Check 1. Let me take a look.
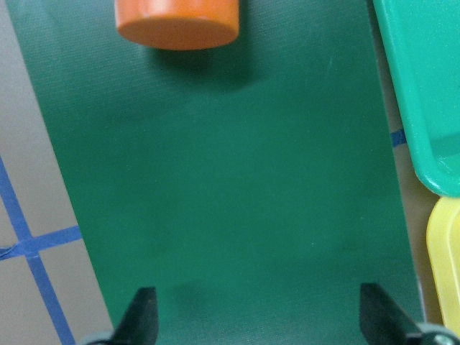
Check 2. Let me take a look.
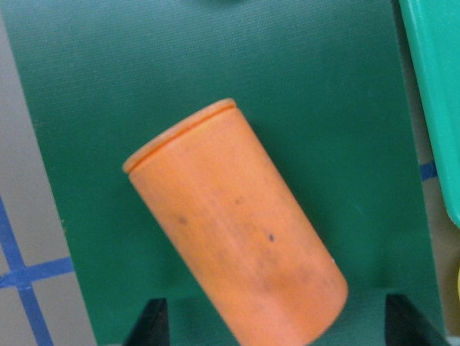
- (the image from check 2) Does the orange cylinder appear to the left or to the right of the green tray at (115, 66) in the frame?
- right
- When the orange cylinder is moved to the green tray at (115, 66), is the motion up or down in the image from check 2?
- up
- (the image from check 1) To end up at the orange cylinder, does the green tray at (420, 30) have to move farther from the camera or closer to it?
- closer
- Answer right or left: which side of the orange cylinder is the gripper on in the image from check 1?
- right
